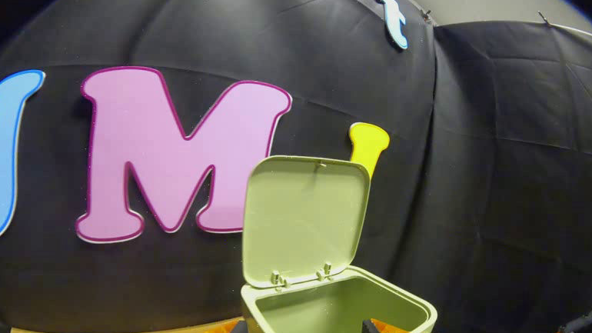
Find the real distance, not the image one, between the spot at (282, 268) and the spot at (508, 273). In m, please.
0.756 metres
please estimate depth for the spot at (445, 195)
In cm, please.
74.3 centimetres
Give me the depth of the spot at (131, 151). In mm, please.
292 millimetres
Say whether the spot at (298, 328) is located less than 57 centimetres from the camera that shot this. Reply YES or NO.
YES
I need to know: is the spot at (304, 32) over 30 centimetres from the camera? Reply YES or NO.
YES
